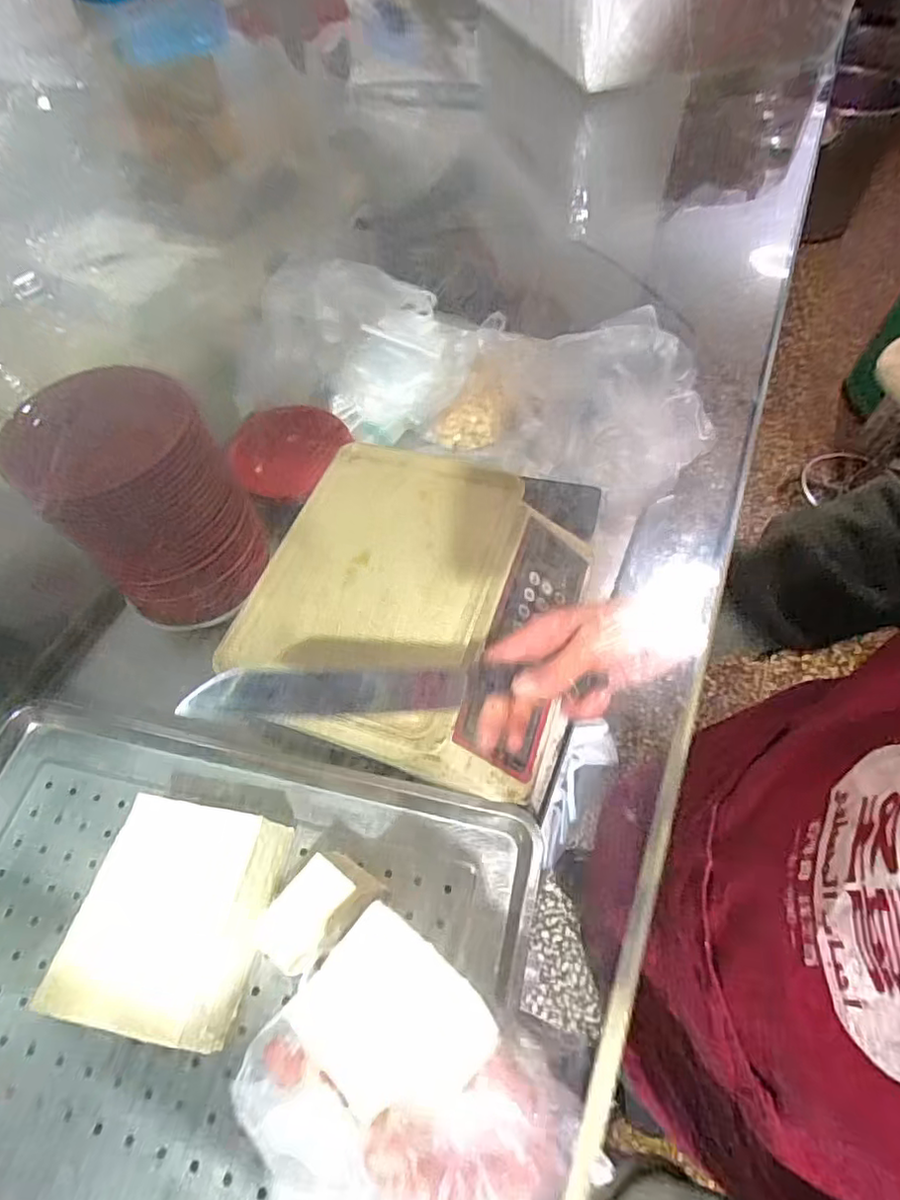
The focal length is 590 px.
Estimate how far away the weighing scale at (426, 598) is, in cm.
64.0
